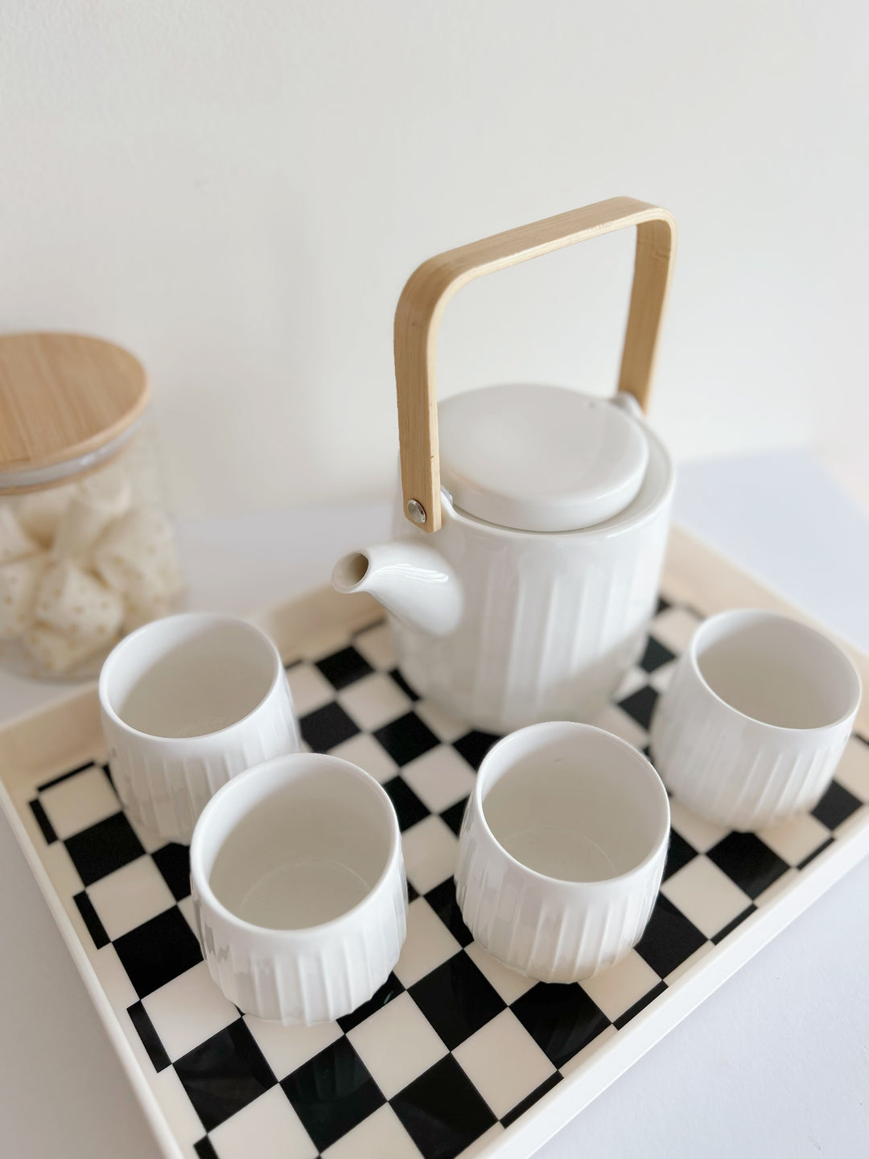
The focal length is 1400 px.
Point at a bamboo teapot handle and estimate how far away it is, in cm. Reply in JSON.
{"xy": [497, 257], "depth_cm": 48.2}
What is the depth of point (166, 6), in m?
0.549
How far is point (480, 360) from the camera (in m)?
0.704
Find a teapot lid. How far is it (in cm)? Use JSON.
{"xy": [540, 457], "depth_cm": 54.0}
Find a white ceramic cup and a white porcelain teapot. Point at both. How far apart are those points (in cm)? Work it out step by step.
White ceramic cup: pixel (299, 888), depth ~ 52.0 cm
White porcelain teapot: pixel (523, 503), depth ~ 52.1 cm
Offset in the image plane ~ 16.5 cm
Depth offset = 52.1 - 52.0 = 0.1 cm
Distance = sqrt(offset in the image plane**2 + depth offset**2) = sqrt(16.5**2 + 0.1**2) = 16.5 cm
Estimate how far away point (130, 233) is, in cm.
60.3
